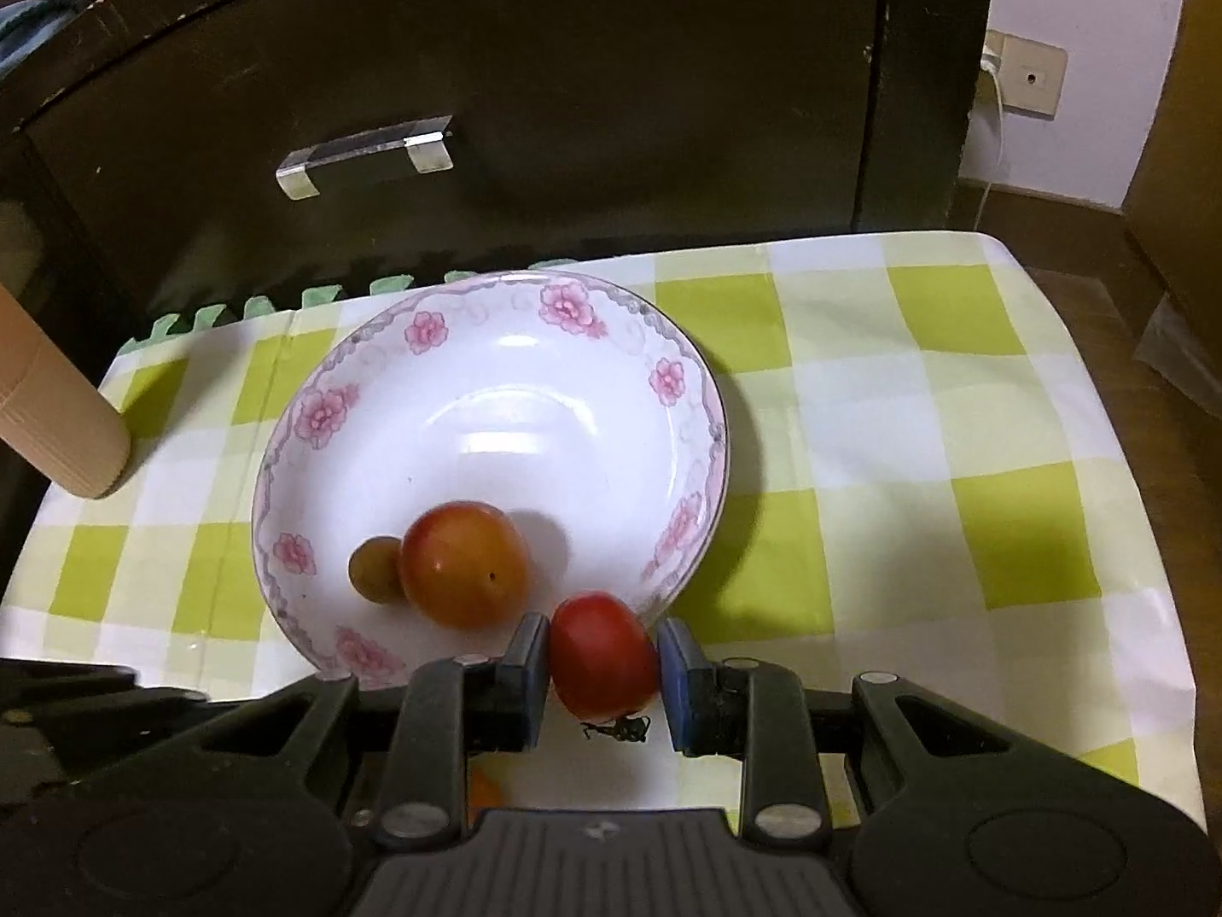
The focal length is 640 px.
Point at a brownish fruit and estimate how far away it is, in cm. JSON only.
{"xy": [464, 560], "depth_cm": 19.6}
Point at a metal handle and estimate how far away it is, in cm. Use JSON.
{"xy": [412, 148], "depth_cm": 24.4}
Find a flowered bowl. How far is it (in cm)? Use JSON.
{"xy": [549, 398], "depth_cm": 26.5}
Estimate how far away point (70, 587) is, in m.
0.262
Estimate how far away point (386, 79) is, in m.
0.230
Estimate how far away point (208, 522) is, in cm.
27.1
